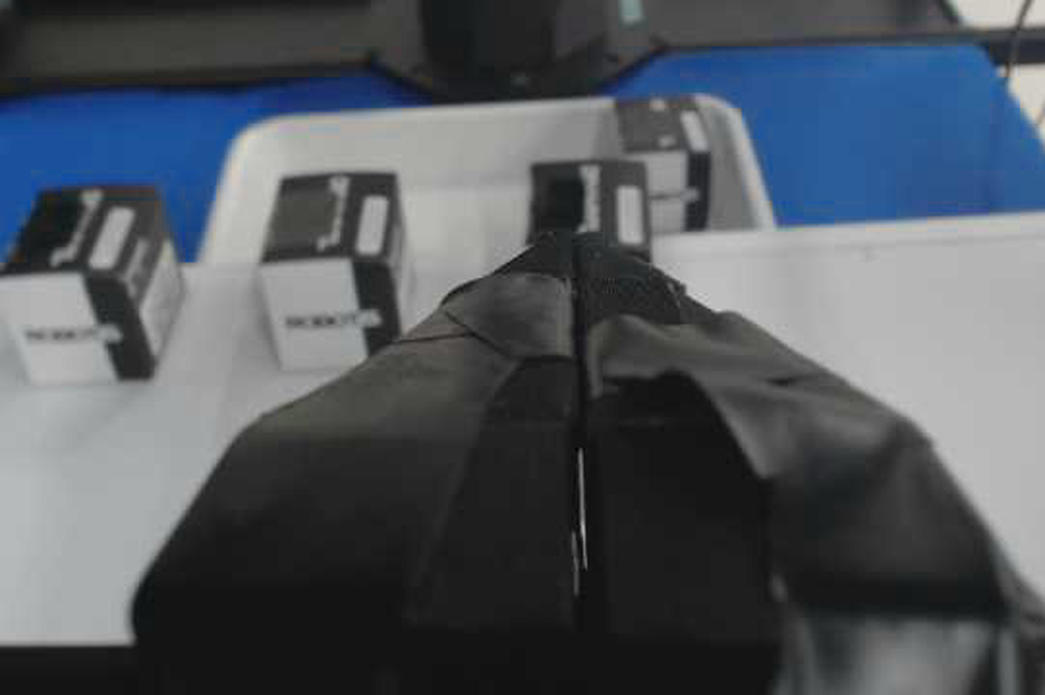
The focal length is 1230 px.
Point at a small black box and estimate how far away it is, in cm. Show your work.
Position in the image: (599, 197)
Endpoints: (532, 210), (648, 210)
Span in pixels = 648 - 532 = 116 px
Actual span: about 4.3 cm
Distance = focal length * actual span / span in pixels = 1230 * 4.3 / 116 = 45.6 cm
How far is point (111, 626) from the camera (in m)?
0.39
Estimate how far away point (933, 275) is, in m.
0.51
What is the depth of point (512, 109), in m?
0.69
